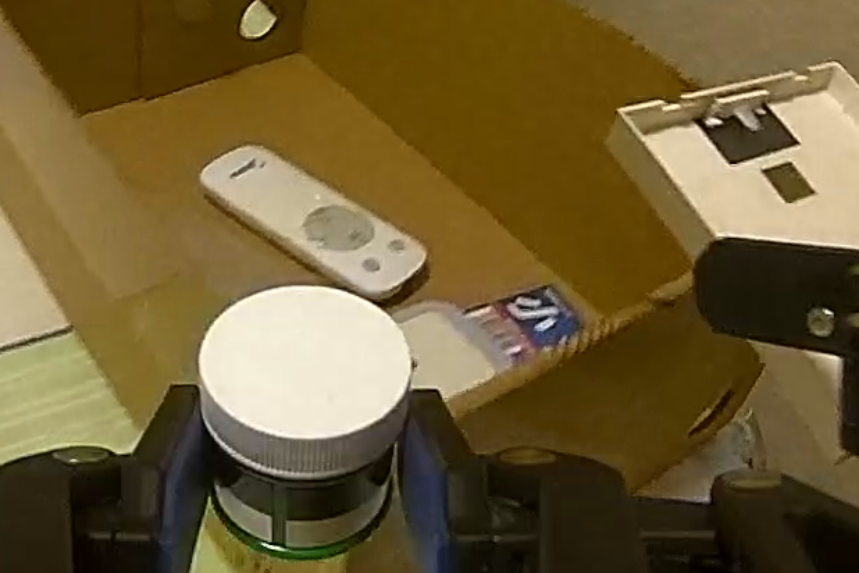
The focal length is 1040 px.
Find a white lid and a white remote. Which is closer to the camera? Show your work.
White lid: pixel (302, 367), depth ≈ 14.1 cm
White remote: pixel (317, 223), depth ≈ 46.9 cm
Compare the depths: 14.1 < 46.9
Closer to the camera: white lid
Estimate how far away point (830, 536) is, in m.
0.083
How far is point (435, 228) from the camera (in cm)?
49.9
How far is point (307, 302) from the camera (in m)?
0.151
